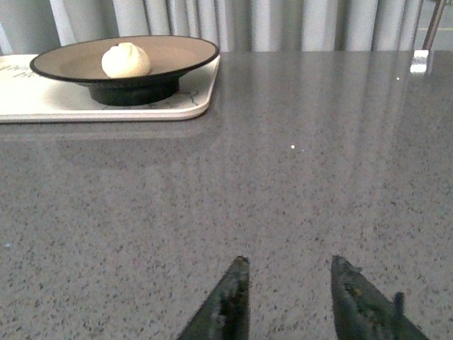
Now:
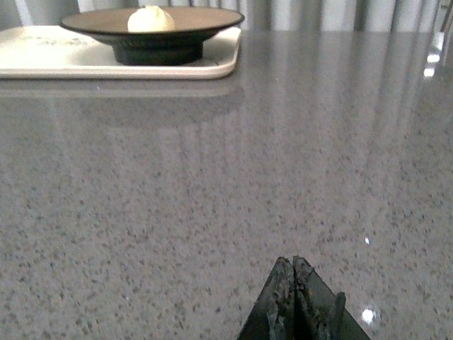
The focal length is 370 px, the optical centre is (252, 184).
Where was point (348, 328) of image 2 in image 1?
on the gripper
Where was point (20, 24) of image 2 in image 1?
[0, 49]
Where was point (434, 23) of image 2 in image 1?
[415, 39]
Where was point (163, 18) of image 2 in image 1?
[137, 56]
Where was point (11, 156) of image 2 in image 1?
out of view
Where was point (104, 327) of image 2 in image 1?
out of view
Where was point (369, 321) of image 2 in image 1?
out of view
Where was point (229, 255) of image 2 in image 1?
out of view
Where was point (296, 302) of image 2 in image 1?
on the gripper
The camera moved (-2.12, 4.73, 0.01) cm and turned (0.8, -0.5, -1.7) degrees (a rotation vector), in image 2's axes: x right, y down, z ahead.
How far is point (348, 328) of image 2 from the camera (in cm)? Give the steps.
Same point in image 1: it moves with the camera, so can't triangulate
Depth by eye ≈ 7.2 cm
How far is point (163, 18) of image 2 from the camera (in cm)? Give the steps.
Same point in image 1: (137, 56)
Lens distortion: small
With the camera's turn undone = (137, 56) rotated by (-0.8, 0.5, 1.7) degrees = (145, 59)
Disparity in y = 59 - 18 = 41 px
Pixels from centre = 59 - 184 = -125 px
Depth = (focal length * move down - pixels from centre * move ahead) / disparity = (370 * 4.73 - (-125) * 0.01) / 41 = (1750.1 - (-1.25)) / 41 = 1751.35 / 41 = 42.7 cm
